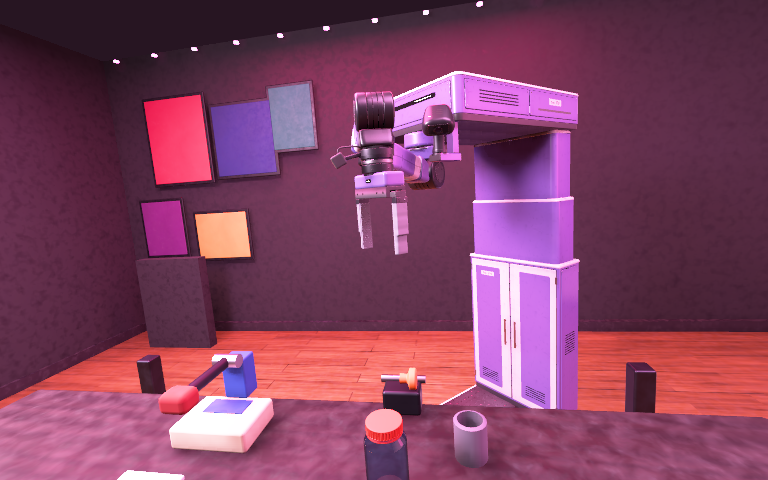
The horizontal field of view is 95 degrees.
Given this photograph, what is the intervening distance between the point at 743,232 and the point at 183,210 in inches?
194.27

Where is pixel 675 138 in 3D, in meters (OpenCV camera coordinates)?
(2.297, -0.800, 2.775)

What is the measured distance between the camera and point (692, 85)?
2704 mm

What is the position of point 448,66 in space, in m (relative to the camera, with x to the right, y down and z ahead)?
(0.546, -1.468, 2.979)

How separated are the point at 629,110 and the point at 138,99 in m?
4.472

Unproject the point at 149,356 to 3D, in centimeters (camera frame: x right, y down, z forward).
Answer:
(-91.6, 45.5, 137.6)

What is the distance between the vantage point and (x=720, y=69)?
2659mm

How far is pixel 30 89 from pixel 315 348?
3.175 m

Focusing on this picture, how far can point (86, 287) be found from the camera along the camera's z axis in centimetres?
325.7

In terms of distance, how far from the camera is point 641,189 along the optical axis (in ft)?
9.409

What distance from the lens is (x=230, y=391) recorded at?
858 mm

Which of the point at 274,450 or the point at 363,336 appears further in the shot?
the point at 363,336

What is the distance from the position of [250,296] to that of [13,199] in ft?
6.441

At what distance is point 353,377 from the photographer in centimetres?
256.5

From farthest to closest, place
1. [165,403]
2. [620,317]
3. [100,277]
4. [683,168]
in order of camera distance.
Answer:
[100,277]
[620,317]
[683,168]
[165,403]

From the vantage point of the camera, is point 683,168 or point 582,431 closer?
point 582,431

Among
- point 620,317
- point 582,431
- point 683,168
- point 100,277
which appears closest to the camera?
point 582,431

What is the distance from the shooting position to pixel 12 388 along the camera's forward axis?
8.705 feet

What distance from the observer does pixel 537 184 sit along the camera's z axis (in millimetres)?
1553

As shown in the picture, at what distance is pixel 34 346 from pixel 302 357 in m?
2.136

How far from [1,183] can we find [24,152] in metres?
0.315

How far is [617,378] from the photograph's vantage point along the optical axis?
2.320 meters

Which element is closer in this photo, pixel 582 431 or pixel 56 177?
pixel 582 431
